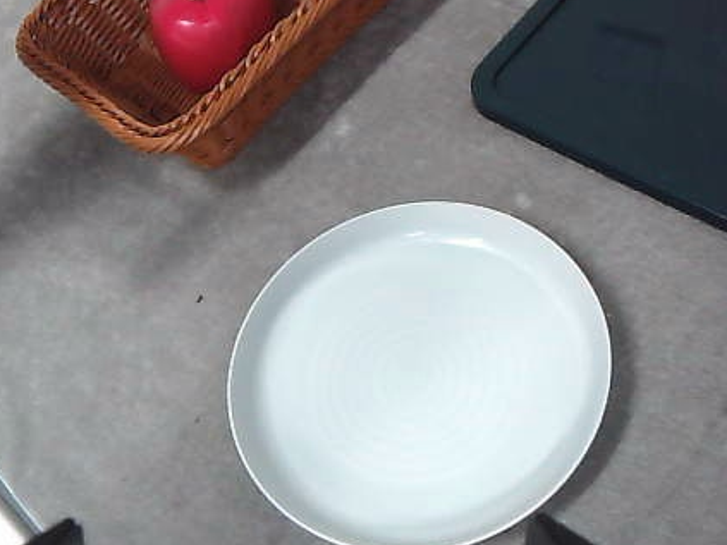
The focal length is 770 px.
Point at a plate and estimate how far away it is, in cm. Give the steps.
Location: (418, 377)
Opposite edges: (227, 379), (610, 379)
Size in the image = 610 - 227 = 383 px
True size ~ 18.5 cm
Depth = focal length * true size / size in the image = 770 * 18.5 / 383 = 37.2 cm
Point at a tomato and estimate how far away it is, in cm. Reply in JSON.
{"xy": [207, 18], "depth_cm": 46.2}
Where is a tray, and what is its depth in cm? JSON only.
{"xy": [686, 85], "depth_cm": 40.3}
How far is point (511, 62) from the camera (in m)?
0.448
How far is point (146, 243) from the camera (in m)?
0.488
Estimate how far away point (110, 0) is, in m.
0.545
